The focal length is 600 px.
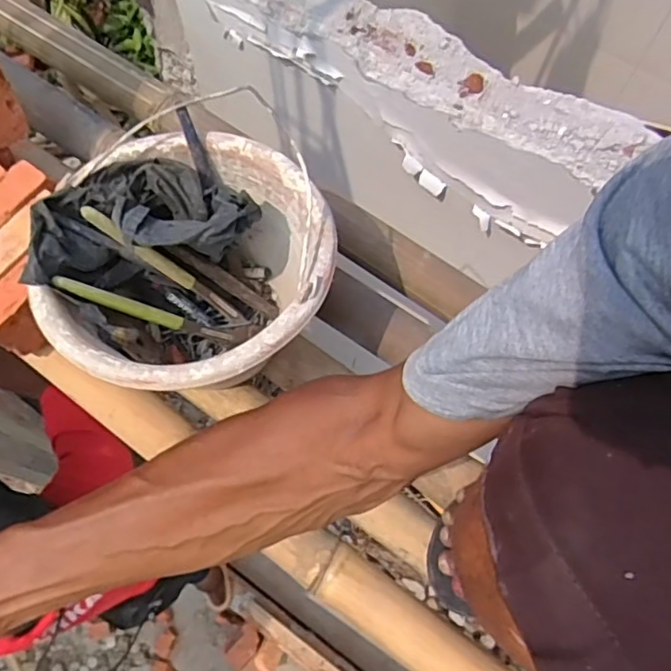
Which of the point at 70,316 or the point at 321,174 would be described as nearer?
the point at 70,316

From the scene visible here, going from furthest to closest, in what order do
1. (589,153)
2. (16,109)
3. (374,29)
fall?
1. (374,29)
2. (589,153)
3. (16,109)

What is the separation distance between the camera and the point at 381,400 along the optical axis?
0.324 meters

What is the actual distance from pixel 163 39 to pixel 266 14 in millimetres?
458

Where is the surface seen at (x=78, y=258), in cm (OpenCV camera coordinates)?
(-22.4, -6.7, 51.9)

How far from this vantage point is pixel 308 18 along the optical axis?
105.0 centimetres

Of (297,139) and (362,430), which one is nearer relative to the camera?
(362,430)

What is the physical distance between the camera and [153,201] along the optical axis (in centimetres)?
56.1

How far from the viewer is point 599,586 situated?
15.7cm

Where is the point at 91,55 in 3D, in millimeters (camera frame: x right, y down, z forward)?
(-330, -380, 809)

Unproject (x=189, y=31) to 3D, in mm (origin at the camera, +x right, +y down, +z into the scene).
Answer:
(-323, -671, 1319)

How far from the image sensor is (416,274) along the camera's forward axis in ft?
2.213

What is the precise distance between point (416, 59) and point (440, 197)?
0.253m

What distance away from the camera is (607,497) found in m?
0.163

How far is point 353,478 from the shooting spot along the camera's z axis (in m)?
0.335

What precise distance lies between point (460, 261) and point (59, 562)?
3.434ft

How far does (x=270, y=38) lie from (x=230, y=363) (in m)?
0.866

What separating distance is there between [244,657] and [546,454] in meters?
2.554

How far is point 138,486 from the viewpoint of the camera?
34.1 centimetres

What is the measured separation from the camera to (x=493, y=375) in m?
0.250

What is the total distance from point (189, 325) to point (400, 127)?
2.194ft

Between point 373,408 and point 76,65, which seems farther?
point 76,65

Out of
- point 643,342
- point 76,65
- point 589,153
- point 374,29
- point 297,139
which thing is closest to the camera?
point 643,342
